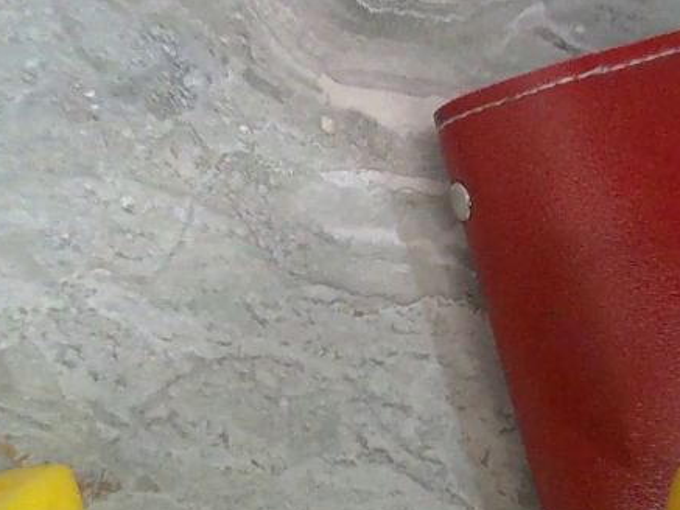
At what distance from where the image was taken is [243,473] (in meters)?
0.11

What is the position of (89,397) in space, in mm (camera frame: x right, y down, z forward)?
(-43, 24, 105)

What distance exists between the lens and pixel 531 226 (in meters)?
0.10

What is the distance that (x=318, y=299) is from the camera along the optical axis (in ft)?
0.36

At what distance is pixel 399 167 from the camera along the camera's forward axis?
0.369ft

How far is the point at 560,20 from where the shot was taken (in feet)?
0.39

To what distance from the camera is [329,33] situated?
0.11m

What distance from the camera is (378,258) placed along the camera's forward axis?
0.11m

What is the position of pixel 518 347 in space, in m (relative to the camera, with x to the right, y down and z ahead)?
(0.030, 0.016, 0.102)

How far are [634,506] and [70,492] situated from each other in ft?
0.29

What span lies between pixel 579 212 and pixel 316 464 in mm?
62

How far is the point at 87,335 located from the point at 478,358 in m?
0.07

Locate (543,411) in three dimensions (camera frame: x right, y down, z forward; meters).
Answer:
(0.034, 0.026, 0.101)

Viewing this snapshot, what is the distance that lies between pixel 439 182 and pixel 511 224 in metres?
0.02

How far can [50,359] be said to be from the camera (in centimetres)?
10.4

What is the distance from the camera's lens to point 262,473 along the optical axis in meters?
0.11
